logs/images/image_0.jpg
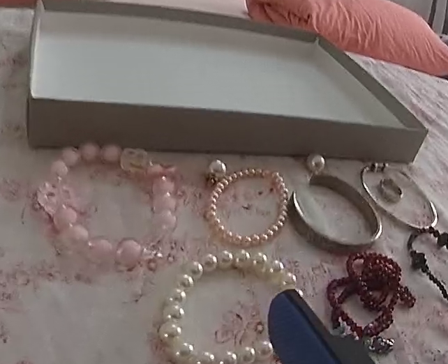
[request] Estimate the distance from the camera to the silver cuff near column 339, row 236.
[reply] Estimated at 26.3 cm.
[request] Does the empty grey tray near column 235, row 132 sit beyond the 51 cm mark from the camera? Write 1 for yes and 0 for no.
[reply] 0
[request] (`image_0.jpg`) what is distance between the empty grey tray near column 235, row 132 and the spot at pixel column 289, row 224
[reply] roughly 7.0 cm
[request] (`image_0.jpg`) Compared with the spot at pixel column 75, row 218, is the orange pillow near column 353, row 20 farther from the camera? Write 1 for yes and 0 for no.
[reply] 1
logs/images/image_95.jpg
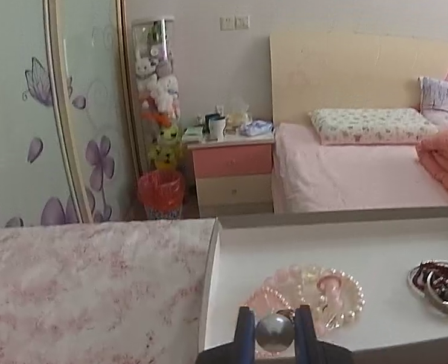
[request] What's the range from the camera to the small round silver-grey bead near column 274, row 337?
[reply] It's roughly 11.7 cm from the lens.
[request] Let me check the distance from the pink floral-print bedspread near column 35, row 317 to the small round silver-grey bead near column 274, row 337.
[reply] The distance is about 29.8 cm.
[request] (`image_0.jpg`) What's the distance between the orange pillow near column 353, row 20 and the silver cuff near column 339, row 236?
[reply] It's about 123.8 cm.
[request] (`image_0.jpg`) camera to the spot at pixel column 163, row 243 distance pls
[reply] I'd estimate 21.7 cm.
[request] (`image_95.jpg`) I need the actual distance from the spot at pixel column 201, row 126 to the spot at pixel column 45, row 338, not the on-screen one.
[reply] Somewhere around 199.1 cm.
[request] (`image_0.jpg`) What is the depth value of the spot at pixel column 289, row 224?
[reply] The camera is 25.9 cm from the spot at pixel column 289, row 224.
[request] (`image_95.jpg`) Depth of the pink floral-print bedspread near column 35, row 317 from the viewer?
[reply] The depth is 31.7 cm.
